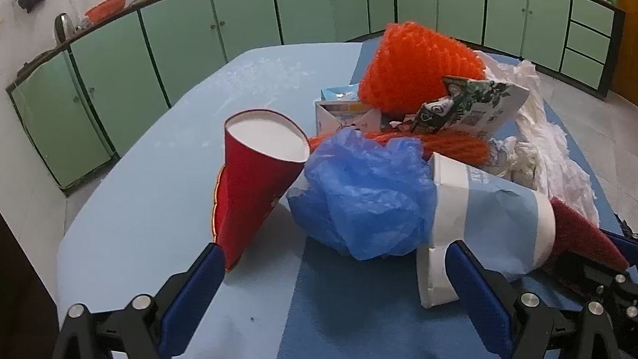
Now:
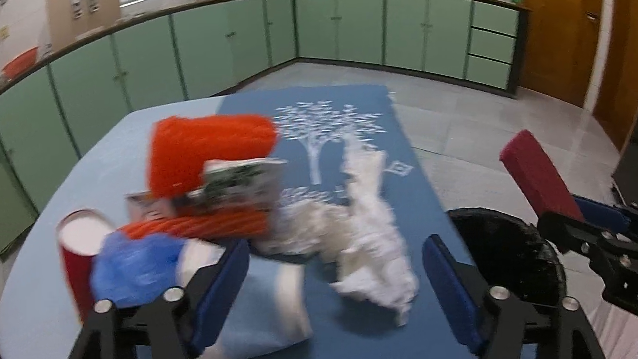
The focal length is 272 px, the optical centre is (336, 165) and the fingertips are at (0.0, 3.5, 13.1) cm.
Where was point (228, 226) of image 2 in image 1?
[458, 148]
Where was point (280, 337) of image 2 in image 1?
[527, 267]
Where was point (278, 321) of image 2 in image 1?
[532, 249]
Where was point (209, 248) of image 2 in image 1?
[460, 163]
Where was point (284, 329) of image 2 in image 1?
[533, 259]
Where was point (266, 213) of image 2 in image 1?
[484, 142]
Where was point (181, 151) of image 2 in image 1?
[424, 58]
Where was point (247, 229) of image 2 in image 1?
[475, 154]
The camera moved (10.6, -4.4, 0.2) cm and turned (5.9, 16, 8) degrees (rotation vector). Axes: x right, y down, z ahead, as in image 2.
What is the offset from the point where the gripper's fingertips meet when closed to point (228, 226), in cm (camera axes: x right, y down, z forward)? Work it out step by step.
In image 1: (458, 148)
Lens distortion: too large to triangulate
Depth by eye ≈ 18.2 cm
Right of the camera ≈ -7.7 cm
Down from the camera ≈ 4.4 cm
From the fingertips = (right, down, depth) - fingertips = (-7.7, 4.4, 18.2) - (0.0, 3.5, 13.1) = (-7.7, 0.9, 5.1) cm
Would closing now pinch that exact spot? no
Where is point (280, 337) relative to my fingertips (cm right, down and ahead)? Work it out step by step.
In image 1: (527, 267)
Lens distortion: too large to triangulate
Depth by eye ≈ 13.1 cm
Right of the camera ≈ -3.2 cm
Down from the camera ≈ 9.9 cm
From the fingertips = (right, down, depth) - fingertips = (-3.2, 9.9, 13.1) - (0.0, 3.5, 13.1) = (-3.2, 6.4, 0.0) cm
Would closing now pinch that exact spot? no
